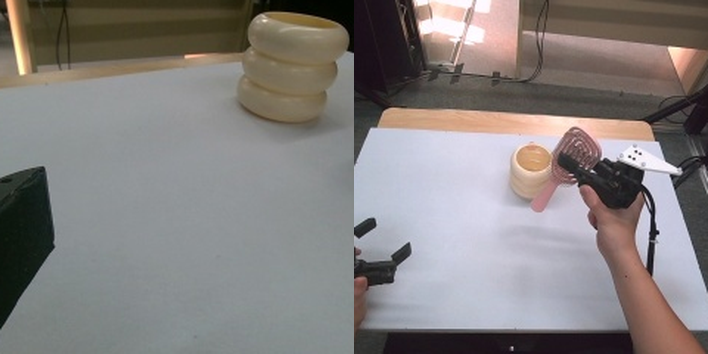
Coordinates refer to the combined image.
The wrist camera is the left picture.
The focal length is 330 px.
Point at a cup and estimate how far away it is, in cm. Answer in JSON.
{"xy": [293, 65], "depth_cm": 32.7}
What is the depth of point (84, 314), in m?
0.16
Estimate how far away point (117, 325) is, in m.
0.16
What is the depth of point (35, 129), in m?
0.30
